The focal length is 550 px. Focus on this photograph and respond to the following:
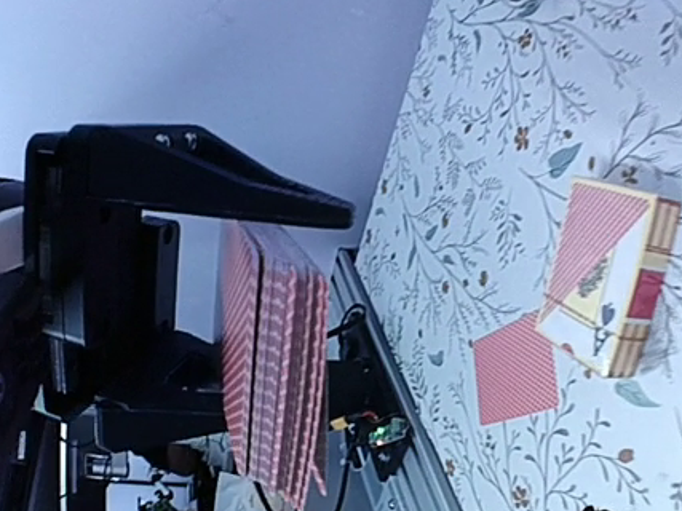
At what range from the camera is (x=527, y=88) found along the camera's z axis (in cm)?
35.1

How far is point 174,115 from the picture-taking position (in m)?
0.591

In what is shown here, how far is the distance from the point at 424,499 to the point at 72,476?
712 mm

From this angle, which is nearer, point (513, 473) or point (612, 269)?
point (612, 269)

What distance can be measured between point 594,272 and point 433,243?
0.223 meters

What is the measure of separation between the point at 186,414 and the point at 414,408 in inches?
13.19

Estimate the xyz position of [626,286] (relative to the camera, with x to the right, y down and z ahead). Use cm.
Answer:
(13.3, 1.4, 22.9)

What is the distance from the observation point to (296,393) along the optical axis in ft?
0.401

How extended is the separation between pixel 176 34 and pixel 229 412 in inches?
20.01

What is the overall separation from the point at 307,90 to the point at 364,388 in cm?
33.9

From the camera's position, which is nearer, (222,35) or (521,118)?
(521,118)

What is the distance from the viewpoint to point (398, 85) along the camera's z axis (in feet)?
2.068

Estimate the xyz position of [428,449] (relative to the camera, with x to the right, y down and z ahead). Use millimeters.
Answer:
(73, 163, 434)

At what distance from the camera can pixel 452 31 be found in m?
0.468

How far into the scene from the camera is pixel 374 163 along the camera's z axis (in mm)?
681

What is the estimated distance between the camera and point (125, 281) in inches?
6.99

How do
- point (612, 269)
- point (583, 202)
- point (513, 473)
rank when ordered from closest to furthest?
1. point (612, 269)
2. point (583, 202)
3. point (513, 473)

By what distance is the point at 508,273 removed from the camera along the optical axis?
0.359 metres

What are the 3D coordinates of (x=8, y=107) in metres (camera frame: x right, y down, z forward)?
(-0.380, -0.171, 0.530)

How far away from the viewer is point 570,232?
0.272 m

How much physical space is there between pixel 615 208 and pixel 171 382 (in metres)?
0.213

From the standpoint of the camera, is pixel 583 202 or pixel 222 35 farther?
pixel 222 35

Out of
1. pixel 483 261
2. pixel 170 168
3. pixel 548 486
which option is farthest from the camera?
pixel 483 261
